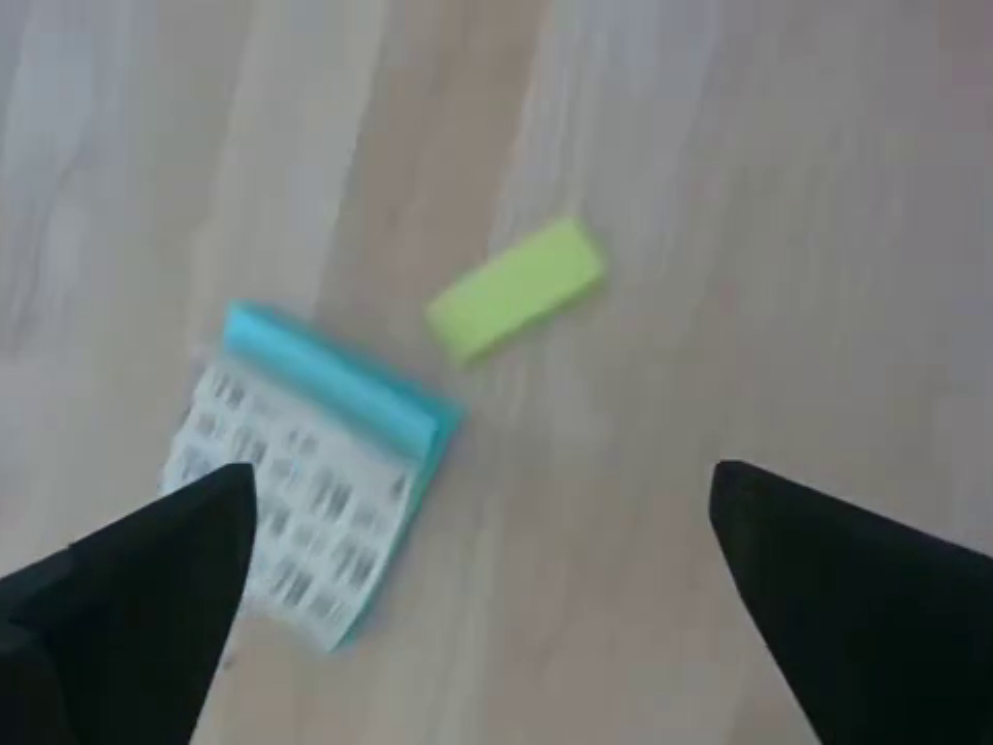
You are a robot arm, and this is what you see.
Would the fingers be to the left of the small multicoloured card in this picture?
no
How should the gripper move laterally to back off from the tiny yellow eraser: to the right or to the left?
left
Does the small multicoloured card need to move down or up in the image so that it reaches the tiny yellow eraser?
up
